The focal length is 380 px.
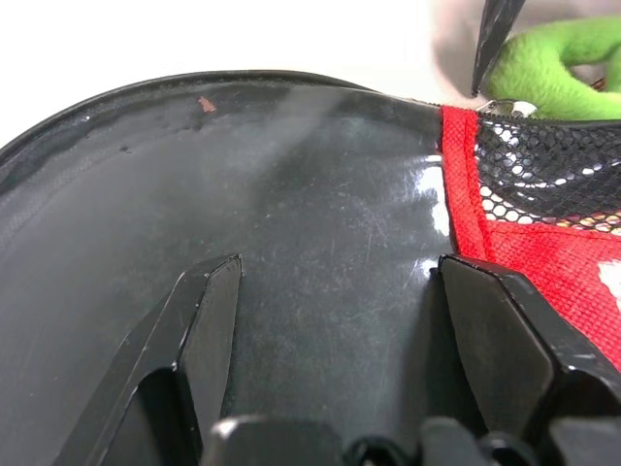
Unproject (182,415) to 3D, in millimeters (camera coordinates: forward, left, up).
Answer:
(62, 21, -30)

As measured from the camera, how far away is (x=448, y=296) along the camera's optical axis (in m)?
0.103

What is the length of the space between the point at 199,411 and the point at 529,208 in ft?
0.346

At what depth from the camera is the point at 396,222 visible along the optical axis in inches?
4.59

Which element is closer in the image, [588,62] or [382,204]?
[382,204]

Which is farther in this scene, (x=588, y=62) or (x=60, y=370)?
(x=588, y=62)

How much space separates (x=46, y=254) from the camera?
11.2 cm

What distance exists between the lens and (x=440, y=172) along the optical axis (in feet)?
0.405

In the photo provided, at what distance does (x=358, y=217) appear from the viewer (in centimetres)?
11.9

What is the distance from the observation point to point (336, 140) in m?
0.130

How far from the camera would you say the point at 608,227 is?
4.32 inches

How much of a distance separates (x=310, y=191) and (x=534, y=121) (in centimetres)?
7.6

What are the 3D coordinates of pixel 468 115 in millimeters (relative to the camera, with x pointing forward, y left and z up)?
(121, -50, 38)

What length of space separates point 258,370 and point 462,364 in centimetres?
5.0

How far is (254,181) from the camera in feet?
0.412

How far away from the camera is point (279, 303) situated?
105 mm

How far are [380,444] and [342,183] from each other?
0.269 feet

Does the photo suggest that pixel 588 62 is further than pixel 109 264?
Yes

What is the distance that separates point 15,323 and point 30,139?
0.060 metres

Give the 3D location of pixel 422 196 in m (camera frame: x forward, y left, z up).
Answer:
(0.121, -0.036, 0.012)

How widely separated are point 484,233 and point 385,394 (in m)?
0.056
